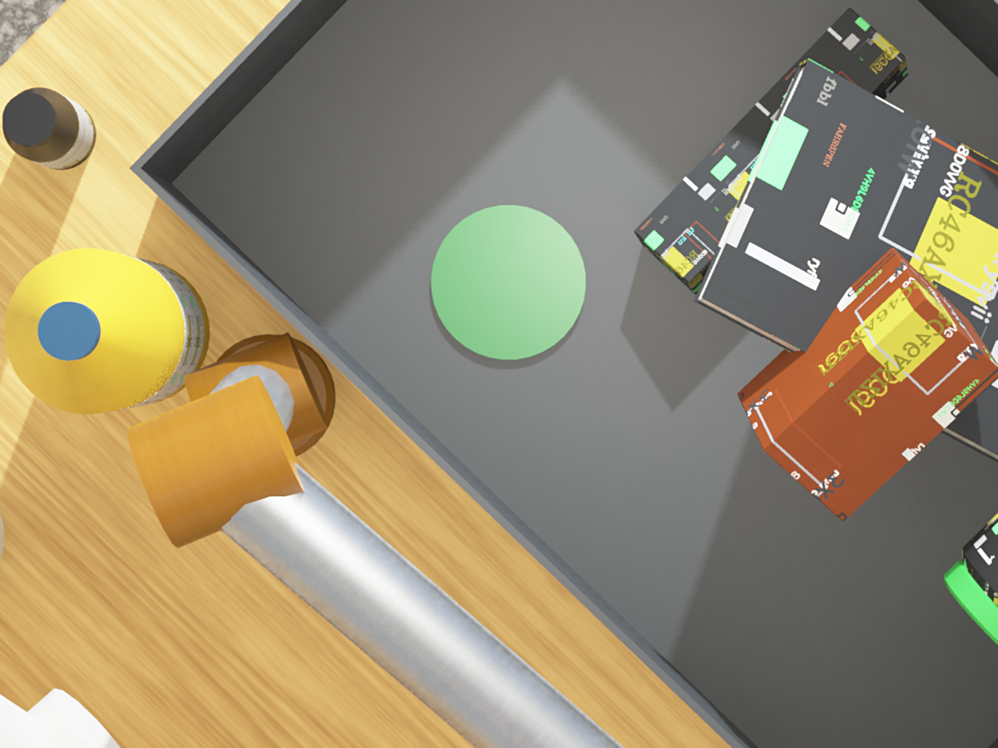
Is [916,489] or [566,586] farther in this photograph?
[916,489]

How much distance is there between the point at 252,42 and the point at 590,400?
32.3cm

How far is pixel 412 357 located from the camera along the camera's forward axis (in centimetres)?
188.1

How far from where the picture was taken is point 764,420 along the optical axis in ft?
5.620

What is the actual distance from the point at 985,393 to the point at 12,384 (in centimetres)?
58.1

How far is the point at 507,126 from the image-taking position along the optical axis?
6.167 ft

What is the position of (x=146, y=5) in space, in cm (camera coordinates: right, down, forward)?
(-21.2, -22.2, 188.1)

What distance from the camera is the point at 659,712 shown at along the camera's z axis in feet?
6.190

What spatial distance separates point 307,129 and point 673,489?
1.015 feet

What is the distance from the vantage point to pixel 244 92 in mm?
1822

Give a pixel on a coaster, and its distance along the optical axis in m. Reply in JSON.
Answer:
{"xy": [508, 282], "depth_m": 1.877}

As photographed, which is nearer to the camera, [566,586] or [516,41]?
[566,586]

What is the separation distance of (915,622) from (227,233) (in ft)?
1.564

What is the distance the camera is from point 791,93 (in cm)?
175.6

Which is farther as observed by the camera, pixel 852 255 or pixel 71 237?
pixel 71 237

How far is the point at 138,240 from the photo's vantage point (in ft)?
6.177

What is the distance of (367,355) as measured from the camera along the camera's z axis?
6.171ft

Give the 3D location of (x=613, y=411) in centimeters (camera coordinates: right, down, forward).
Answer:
(6.9, 2.3, 188.2)
